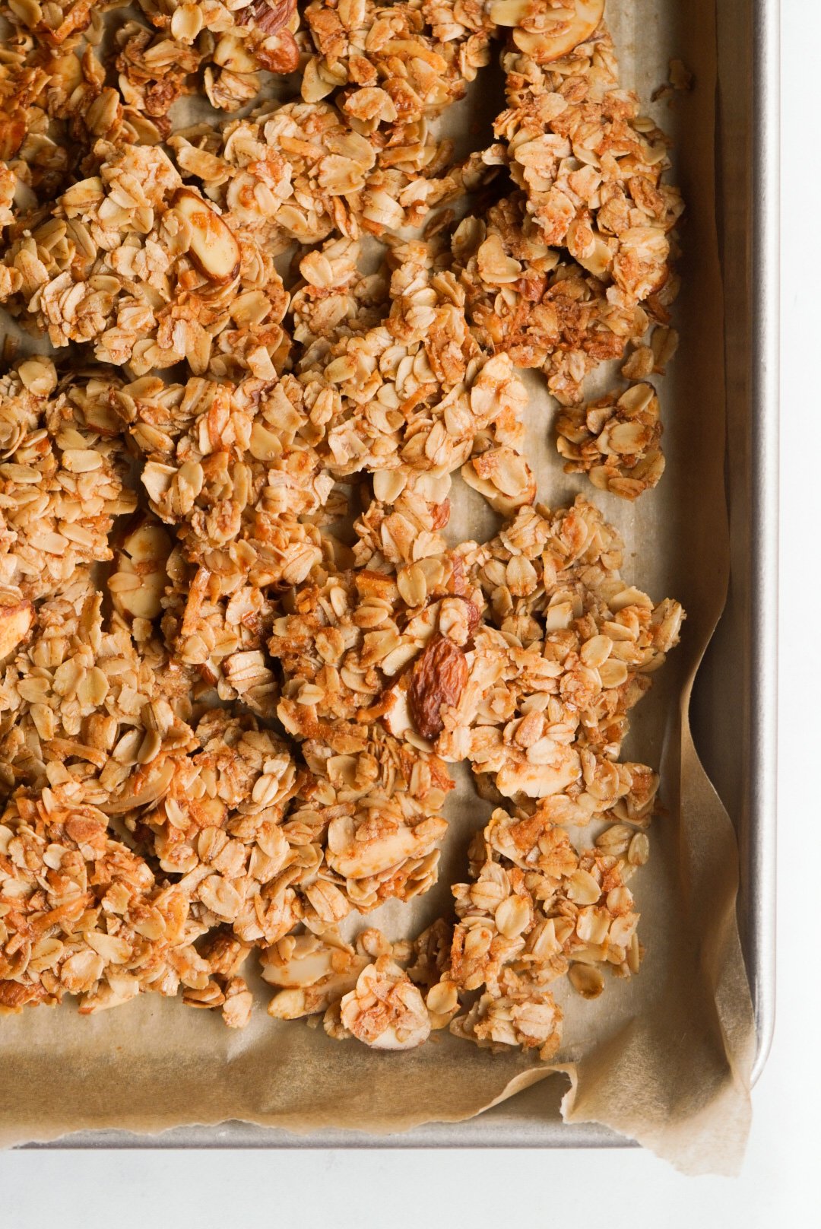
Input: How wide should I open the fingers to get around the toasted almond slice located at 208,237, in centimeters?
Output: 0.9 centimeters
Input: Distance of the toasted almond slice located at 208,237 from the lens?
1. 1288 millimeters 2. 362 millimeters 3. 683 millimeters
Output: 2
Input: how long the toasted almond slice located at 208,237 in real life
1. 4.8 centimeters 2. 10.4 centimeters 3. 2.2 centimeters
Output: 3
